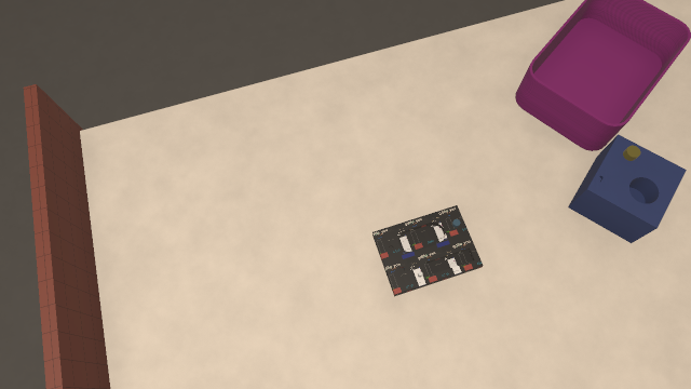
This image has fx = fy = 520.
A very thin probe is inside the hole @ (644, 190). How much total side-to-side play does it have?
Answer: Approx. 43 mm
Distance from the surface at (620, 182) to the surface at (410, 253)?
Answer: Approx. 331 mm
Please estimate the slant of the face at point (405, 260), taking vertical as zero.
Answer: Approx. 89°
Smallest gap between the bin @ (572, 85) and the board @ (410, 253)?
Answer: Approx. 226 mm
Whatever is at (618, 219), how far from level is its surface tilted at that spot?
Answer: Approx. 90°
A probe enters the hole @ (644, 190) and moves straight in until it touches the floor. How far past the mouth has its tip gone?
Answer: Approx. 40 mm
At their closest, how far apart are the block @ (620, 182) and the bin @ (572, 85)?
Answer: Approx. 11 mm
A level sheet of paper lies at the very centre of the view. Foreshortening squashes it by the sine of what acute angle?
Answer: Approx. 68°
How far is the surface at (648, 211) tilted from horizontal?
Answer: Approx. 0°
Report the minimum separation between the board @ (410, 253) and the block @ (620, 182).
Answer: Approx. 173 mm
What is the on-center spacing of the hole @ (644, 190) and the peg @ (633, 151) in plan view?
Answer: Approx. 59 mm
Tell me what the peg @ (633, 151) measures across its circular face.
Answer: Approx. 20 mm
